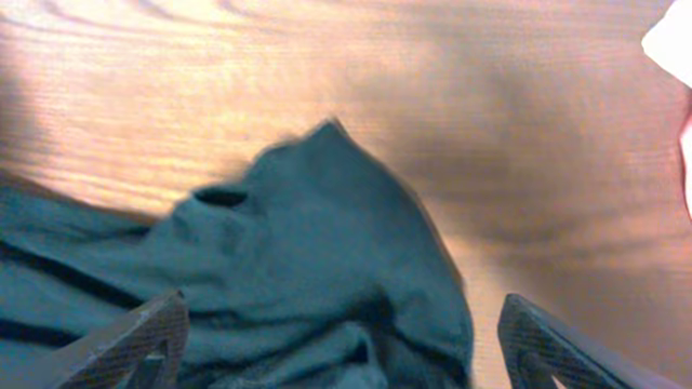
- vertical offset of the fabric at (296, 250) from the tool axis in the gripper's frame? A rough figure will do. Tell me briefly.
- Shift 84 millimetres down.
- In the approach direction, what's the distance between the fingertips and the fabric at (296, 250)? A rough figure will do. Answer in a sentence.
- Along the gripper's pointing direction, the fabric at (296, 250) lies ahead of the fingertips by 160 millimetres.
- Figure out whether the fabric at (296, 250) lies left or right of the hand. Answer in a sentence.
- The lateral correction needed for the fabric at (296, 250) is to the left.
